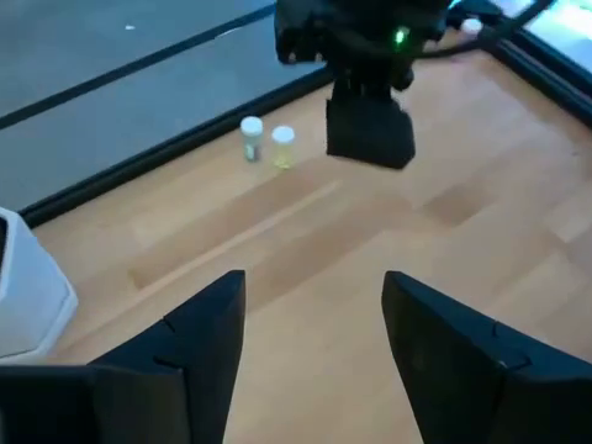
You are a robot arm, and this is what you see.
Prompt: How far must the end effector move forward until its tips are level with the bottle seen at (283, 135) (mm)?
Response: About 400 mm, forward only.

